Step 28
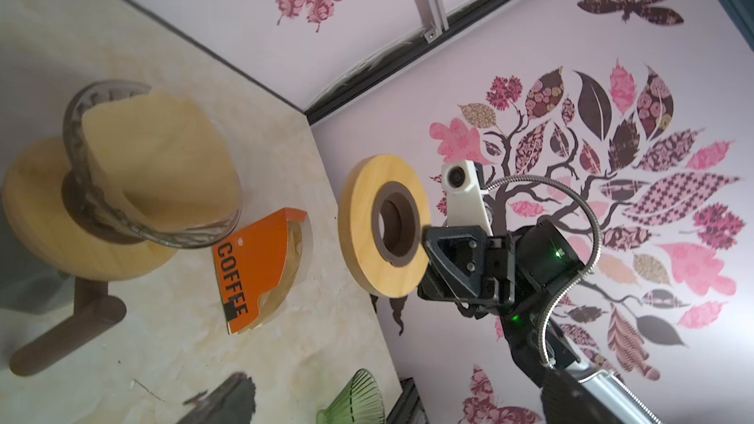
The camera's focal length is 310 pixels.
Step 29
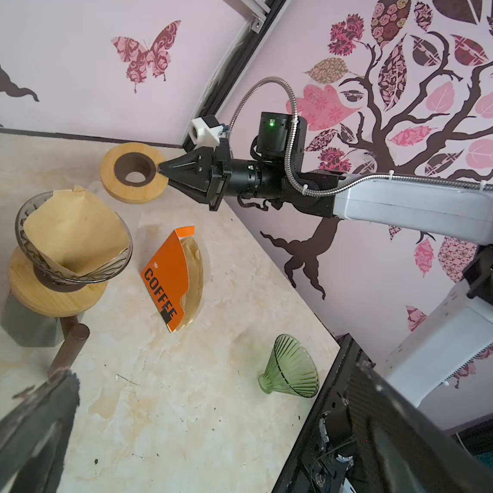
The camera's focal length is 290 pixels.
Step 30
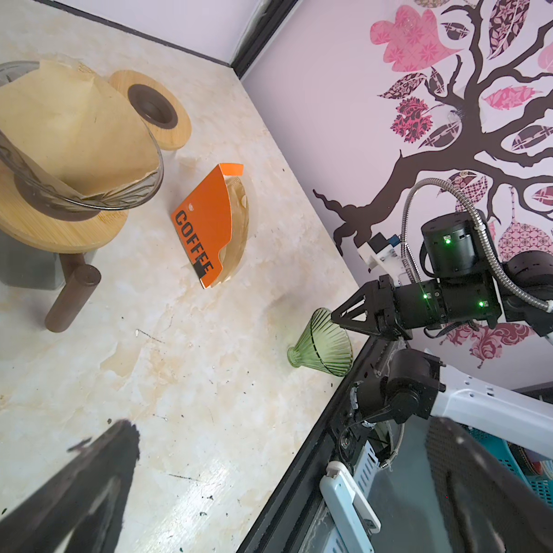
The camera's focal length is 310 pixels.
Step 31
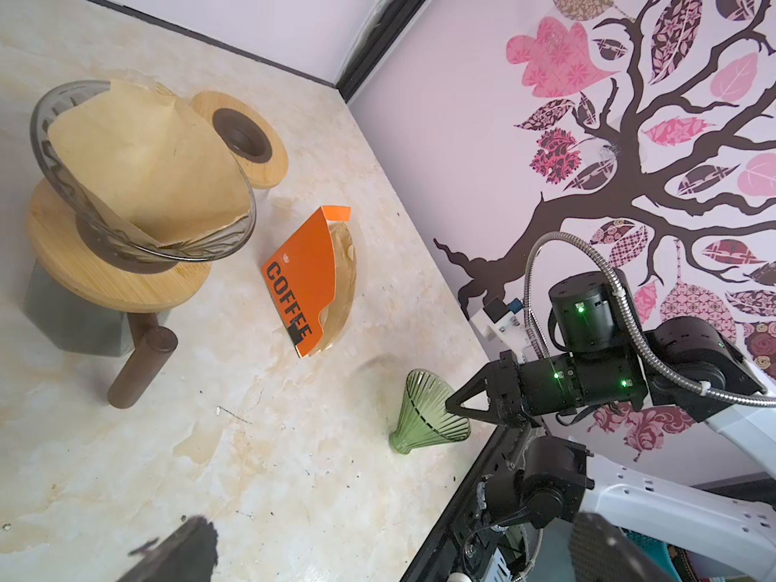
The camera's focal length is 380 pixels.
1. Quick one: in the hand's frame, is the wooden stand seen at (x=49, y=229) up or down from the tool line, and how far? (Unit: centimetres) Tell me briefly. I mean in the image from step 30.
About 0.8 centimetres up.
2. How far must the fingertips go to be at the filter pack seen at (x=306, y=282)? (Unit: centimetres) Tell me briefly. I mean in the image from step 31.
That's about 34.2 centimetres.
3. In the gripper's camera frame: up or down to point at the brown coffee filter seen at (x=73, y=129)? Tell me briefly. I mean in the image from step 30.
Shift up.
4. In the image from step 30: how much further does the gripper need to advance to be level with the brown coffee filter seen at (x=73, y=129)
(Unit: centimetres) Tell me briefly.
Looks like 18.9 centimetres.
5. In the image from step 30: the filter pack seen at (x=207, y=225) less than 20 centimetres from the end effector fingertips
no
